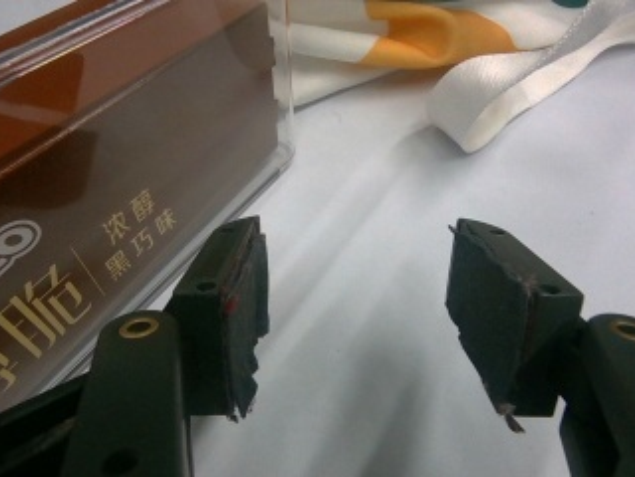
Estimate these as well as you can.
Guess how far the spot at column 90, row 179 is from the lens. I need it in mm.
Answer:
97
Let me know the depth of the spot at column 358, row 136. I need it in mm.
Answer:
183
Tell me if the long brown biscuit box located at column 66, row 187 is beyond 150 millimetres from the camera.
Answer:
No.
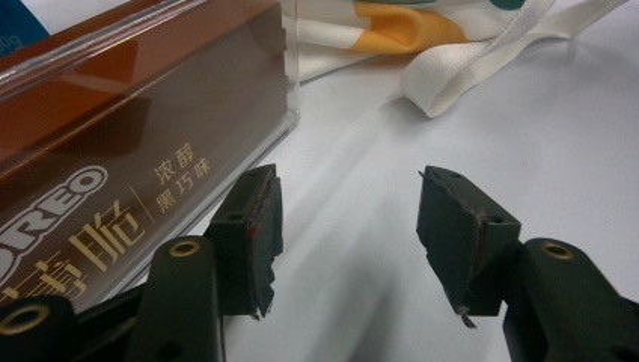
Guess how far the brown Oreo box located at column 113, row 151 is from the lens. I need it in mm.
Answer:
89
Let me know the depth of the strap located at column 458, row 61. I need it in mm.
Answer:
136
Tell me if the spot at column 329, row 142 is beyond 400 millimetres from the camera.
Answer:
No.
